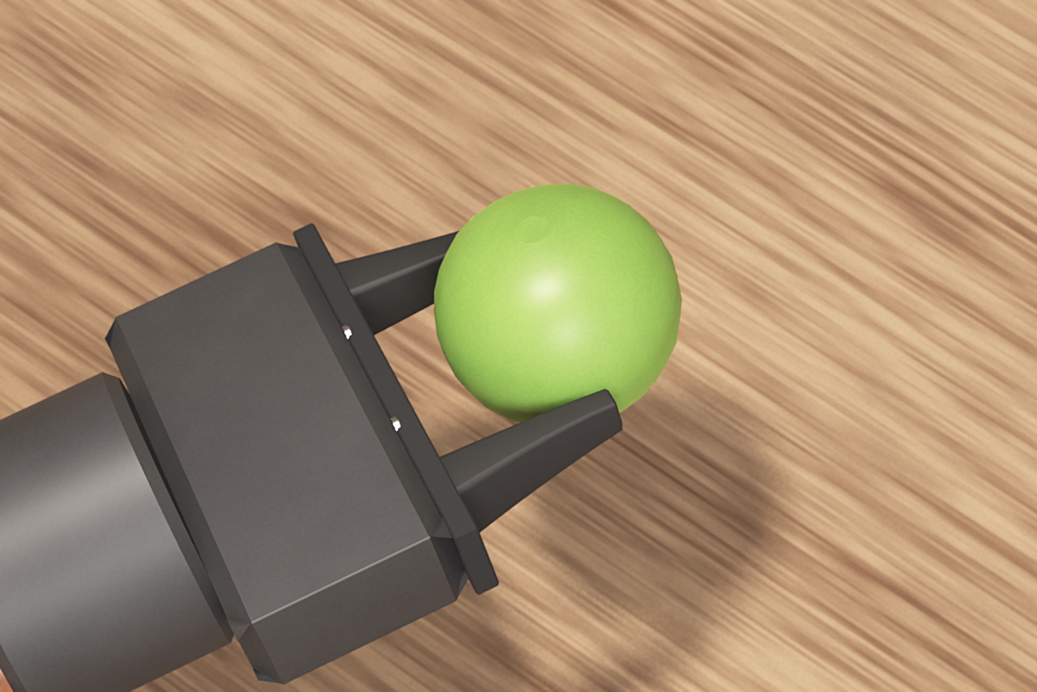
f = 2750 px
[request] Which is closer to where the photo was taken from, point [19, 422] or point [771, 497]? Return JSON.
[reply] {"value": "point [19, 422]"}
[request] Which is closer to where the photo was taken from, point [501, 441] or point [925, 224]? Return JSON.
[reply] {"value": "point [501, 441]"}
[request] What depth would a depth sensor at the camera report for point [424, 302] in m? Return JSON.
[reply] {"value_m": 0.693}
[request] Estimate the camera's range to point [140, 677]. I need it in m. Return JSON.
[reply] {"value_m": 0.646}
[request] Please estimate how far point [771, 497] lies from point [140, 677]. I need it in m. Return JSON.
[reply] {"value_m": 0.205}
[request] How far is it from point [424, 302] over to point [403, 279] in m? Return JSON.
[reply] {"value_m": 0.011}
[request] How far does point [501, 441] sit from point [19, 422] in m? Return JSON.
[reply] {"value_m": 0.113}
